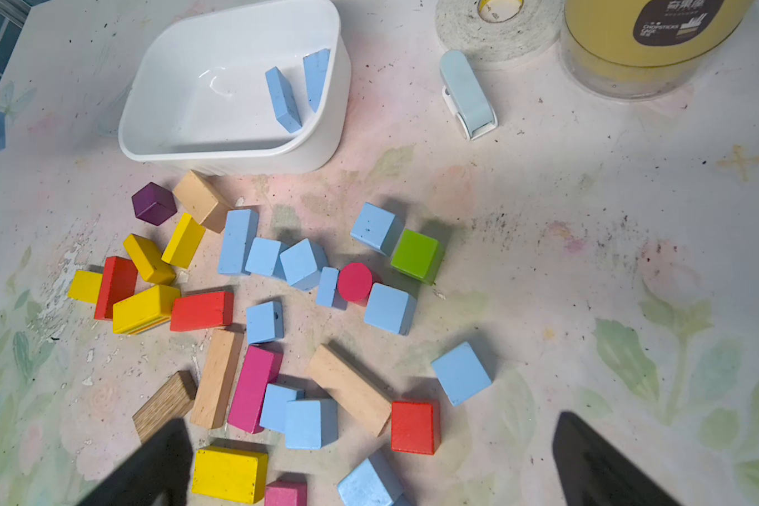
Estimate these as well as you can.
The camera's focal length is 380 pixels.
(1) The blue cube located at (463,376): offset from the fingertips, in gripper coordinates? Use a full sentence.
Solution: The gripper should go 6.6 cm right, 11.5 cm down and 11.9 cm forward.
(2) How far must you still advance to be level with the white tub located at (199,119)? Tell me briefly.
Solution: About 40.0 cm along the axis.
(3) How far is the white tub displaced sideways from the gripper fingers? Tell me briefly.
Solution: 20.5 cm left, more or less.
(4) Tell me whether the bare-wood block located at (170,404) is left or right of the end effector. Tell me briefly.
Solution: I'd say left.
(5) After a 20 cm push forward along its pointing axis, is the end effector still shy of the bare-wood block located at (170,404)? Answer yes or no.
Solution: No.
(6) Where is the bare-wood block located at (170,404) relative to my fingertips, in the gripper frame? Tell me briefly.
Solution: It's 17.6 cm left, 20.5 cm down and 16.8 cm forward.
